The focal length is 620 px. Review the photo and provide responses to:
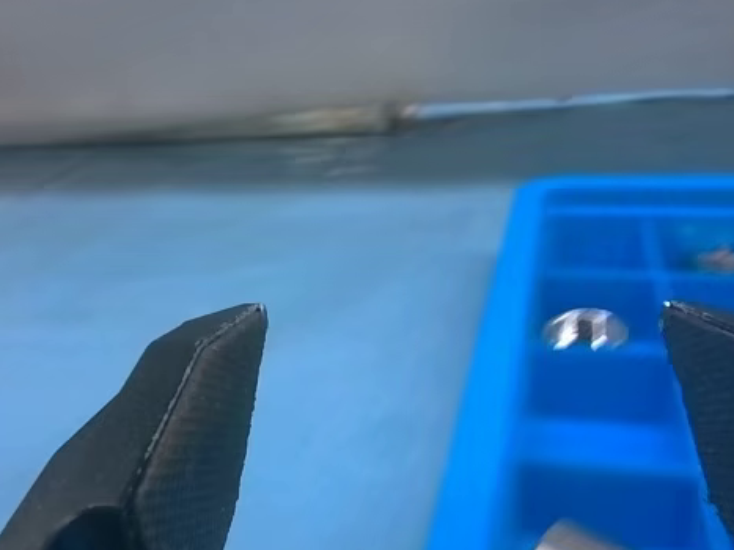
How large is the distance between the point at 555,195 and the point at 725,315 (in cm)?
22.9

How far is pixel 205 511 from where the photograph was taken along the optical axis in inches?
2.99

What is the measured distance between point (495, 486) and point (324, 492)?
0.296ft

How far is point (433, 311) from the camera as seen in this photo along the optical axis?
12.68 inches

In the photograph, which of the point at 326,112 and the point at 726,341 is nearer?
the point at 726,341

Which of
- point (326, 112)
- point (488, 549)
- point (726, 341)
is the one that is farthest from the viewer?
point (326, 112)

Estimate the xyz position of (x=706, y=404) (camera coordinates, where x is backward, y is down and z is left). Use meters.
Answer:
(-0.086, 0.019, -0.050)

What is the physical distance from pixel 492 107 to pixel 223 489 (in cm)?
57.3

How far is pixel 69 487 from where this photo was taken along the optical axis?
6.3 centimetres

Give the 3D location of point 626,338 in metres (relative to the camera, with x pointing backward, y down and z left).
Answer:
(-0.239, 0.026, -0.104)

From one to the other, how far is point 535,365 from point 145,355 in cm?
17.6

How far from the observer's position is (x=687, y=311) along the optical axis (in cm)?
9.3

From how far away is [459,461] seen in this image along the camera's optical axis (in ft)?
0.518

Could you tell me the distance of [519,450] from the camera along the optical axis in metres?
0.183

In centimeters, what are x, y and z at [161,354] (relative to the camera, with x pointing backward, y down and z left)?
(-8.0, 1.0, 2.6)

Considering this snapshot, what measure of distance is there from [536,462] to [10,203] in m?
0.594

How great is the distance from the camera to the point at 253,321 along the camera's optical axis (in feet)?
0.324

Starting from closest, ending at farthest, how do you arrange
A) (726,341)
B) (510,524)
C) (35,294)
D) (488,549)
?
(726,341) → (488,549) → (510,524) → (35,294)

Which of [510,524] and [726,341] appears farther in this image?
[510,524]

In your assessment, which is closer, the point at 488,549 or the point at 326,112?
the point at 488,549

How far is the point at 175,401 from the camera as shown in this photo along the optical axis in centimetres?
7.1

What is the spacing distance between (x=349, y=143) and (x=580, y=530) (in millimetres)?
512

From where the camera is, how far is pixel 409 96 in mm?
610
